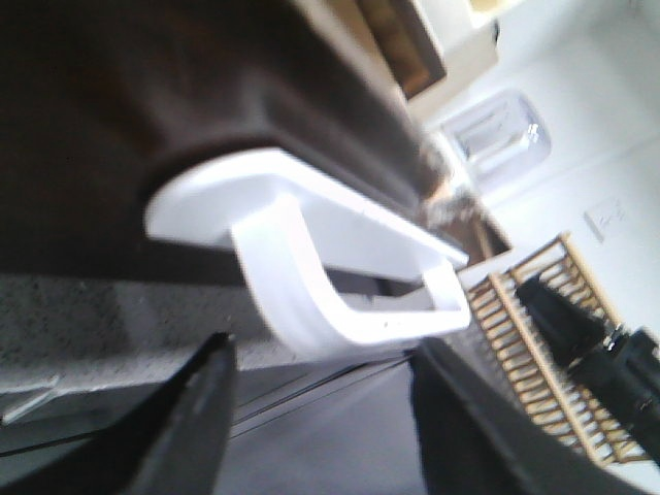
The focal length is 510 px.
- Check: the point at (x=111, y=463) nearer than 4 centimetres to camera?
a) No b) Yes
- a
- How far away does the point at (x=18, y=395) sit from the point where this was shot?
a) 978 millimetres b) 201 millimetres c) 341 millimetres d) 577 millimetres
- b
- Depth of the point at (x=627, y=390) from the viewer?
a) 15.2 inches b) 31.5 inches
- a
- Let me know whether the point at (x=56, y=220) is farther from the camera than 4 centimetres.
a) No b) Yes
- b
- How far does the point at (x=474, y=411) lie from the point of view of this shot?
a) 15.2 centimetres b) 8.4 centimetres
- b
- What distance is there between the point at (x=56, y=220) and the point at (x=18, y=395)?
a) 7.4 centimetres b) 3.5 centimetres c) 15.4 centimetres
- c
